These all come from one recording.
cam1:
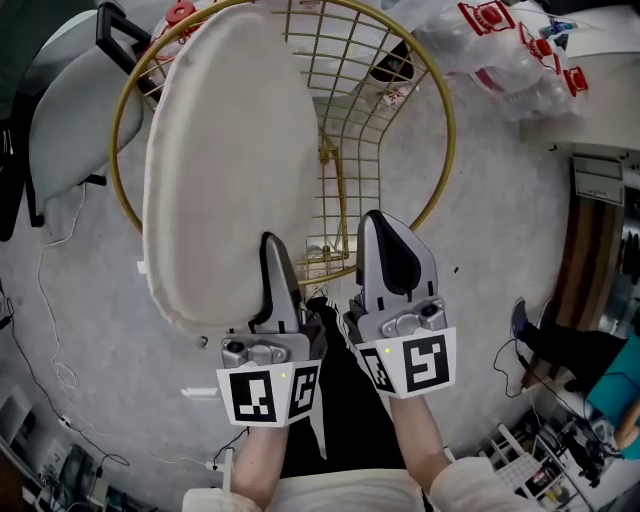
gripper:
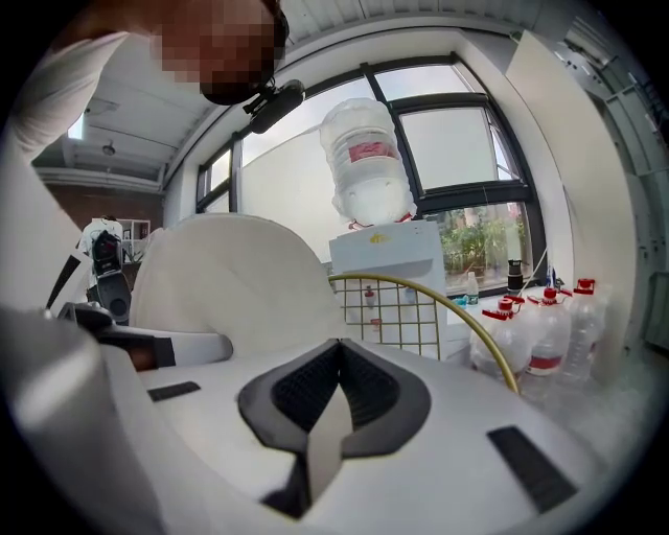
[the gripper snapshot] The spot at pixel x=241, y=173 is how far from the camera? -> 5.0 feet
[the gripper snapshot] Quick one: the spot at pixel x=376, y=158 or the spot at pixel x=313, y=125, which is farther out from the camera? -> the spot at pixel x=313, y=125
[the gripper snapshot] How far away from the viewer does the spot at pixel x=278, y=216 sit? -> 4.4 feet
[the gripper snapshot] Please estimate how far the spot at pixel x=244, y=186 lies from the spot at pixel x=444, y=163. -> 6.1 feet
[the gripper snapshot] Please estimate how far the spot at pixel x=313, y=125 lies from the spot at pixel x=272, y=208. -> 2.9 feet
